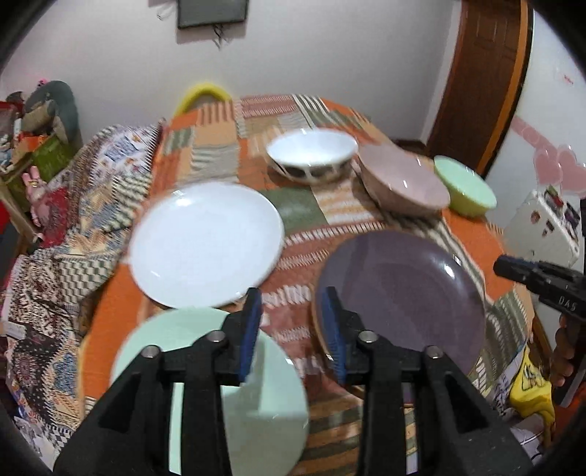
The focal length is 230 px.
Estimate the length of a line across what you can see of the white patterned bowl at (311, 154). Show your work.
Actual size ≈ 12.9 cm
Edge pixels: (269, 159), (357, 153)
Size in pixels = √((357 - 269)² + (159 - 153)²) = 88 px
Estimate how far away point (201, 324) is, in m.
0.180
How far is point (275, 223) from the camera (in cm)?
27.2
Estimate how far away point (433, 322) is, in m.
0.167
